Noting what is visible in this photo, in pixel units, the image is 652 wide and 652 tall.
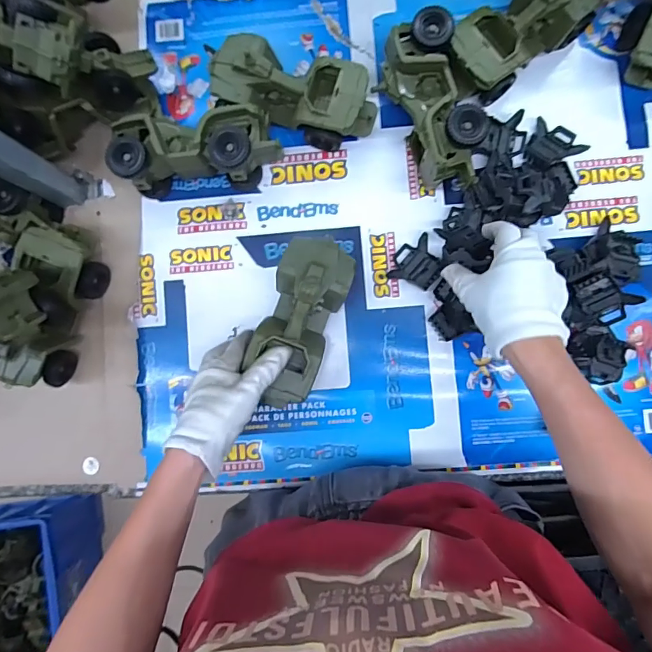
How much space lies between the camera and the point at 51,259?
0.490 m

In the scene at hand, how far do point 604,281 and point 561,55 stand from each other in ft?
0.989

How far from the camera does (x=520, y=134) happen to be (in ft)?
1.686

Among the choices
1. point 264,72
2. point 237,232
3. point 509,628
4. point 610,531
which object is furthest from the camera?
point 237,232

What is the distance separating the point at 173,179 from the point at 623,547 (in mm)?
577

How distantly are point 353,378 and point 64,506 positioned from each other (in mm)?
967

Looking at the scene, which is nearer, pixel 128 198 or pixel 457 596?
pixel 457 596

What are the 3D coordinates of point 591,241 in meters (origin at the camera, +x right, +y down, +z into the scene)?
(0.305, -0.097, 0.506)

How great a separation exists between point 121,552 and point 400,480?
235mm

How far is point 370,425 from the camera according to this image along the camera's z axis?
1.714ft

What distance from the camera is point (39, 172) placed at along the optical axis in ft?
1.545

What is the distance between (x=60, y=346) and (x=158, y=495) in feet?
0.858

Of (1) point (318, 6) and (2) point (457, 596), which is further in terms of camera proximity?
(1) point (318, 6)

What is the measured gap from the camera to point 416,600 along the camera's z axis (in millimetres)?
225

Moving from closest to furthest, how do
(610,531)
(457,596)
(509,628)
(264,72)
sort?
1. (509,628)
2. (457,596)
3. (610,531)
4. (264,72)

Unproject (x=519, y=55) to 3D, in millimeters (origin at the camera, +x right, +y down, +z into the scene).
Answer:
(207, -289, 472)

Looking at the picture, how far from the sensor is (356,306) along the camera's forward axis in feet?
1.751

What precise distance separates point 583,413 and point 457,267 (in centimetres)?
18.7

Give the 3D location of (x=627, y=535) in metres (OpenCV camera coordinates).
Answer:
(0.219, 0.152, 0.321)

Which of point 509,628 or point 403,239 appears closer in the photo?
point 509,628

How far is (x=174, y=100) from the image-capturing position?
1.835 ft

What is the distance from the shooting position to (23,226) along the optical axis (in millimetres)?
500

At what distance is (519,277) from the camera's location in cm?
40.5
